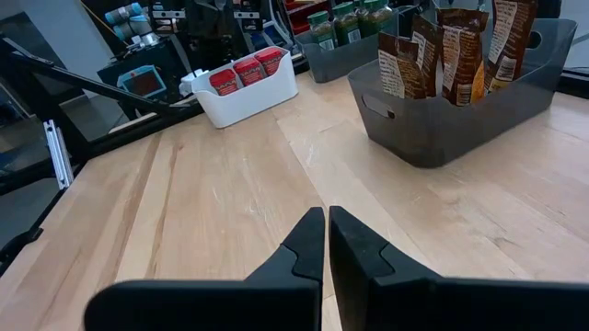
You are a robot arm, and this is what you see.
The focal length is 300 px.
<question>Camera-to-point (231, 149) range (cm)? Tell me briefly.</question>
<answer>Looks like 48 centimetres.</answer>
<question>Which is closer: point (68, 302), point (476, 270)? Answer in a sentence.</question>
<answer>It's point (476, 270).</answer>
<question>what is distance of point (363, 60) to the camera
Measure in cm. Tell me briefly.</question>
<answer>Roughly 58 centimetres.</answer>
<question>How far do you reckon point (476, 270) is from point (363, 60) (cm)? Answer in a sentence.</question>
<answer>They're about 47 centimetres apart.</answer>
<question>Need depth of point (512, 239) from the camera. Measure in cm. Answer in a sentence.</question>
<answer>I'd say 22 centimetres.</answer>
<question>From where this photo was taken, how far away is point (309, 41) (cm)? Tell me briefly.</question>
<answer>Close to 64 centimetres.</answer>
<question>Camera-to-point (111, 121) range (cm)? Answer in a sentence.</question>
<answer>It's 400 centimetres away.</answer>
